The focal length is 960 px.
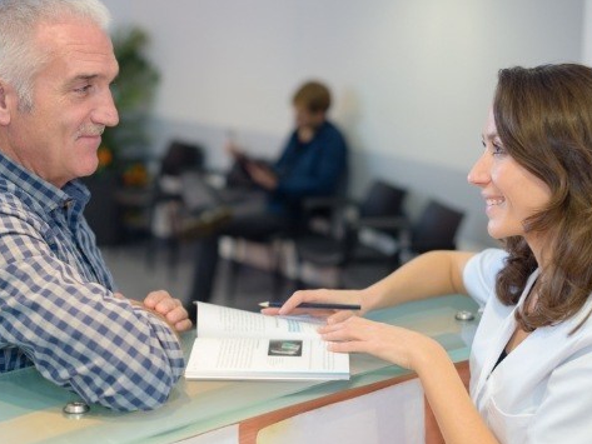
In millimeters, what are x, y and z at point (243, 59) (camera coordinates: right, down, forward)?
(-377, -1168, 6887)

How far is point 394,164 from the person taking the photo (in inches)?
230

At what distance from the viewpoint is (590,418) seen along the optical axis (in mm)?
1507

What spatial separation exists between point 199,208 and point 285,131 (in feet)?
2.63

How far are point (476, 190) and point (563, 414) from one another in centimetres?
385

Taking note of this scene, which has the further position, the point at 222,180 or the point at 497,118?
the point at 222,180

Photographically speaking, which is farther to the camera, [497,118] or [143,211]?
[143,211]

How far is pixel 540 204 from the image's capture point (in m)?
1.67

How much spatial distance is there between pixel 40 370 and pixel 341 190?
462 cm

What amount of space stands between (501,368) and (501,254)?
468mm

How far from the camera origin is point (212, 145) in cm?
740

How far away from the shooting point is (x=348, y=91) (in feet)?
20.0

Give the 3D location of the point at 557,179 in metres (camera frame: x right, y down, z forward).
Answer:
(0.44, -0.07, 1.63)

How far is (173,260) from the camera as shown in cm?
706

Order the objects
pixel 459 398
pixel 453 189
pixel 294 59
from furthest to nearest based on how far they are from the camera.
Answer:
pixel 294 59, pixel 453 189, pixel 459 398

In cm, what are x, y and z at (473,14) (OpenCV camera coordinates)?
(95, -111, 519)

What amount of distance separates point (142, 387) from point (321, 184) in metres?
4.44

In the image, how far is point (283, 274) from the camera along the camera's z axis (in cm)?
664

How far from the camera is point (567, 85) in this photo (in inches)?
64.3

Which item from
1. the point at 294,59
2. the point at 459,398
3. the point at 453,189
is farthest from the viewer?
the point at 294,59

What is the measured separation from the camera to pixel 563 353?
5.20 feet

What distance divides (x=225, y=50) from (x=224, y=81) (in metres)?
0.24

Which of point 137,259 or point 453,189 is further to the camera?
point 137,259
